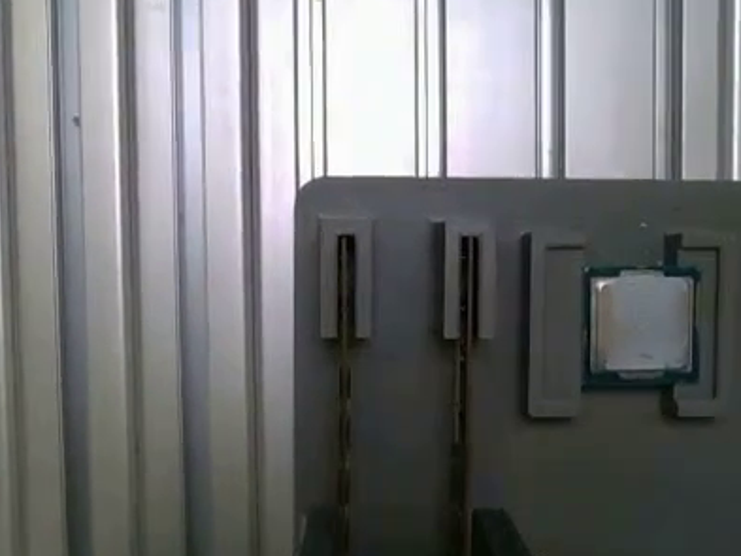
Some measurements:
Tell me how wide the square silver processor at pixel (x=643, y=310) is.
The real width of the square silver processor at pixel (x=643, y=310) is roughly 32 mm.
Depth of the square silver processor at pixel (x=643, y=310) from the viewer?
The square silver processor at pixel (x=643, y=310) appears at a camera distance of 226 mm.
